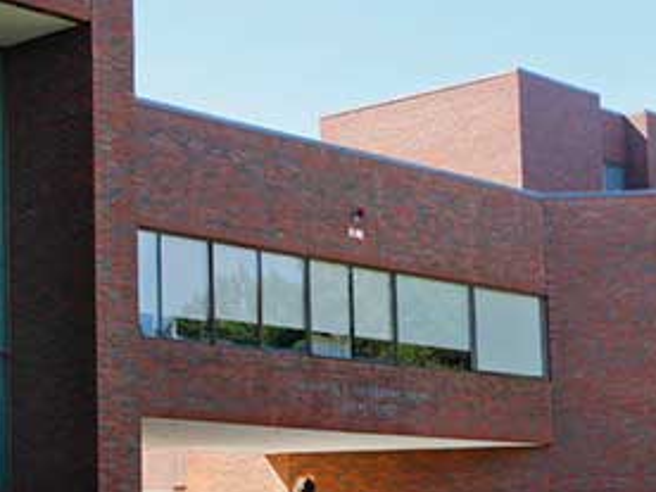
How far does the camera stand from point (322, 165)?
26001mm

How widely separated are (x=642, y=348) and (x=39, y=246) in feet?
43.2

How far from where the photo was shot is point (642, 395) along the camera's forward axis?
29.4 m

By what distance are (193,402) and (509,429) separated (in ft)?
24.7

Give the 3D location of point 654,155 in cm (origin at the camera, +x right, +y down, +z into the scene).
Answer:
(878, -244, 4525)

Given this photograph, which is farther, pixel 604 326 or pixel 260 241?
pixel 604 326

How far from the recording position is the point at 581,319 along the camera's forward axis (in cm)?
2991

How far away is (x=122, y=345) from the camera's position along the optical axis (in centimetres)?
1930

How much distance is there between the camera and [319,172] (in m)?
26.0

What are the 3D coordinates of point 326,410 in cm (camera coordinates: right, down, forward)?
(-2, 246, 2545)

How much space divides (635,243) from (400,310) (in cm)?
524

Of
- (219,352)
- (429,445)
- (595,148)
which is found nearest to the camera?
(219,352)

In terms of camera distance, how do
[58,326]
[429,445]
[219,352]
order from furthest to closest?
[429,445]
[219,352]
[58,326]

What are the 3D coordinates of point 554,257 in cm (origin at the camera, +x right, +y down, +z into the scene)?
(405, 21, 3009)

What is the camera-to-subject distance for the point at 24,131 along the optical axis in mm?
20444

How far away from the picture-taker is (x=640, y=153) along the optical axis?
4541 centimetres

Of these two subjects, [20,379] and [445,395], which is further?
[445,395]

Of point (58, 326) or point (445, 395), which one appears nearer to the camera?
point (58, 326)

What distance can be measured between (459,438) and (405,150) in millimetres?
17242

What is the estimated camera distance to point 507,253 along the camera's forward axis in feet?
96.1

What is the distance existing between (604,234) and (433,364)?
15.0ft

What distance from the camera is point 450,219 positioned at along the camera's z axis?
2834cm

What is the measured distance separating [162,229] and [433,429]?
6472 mm
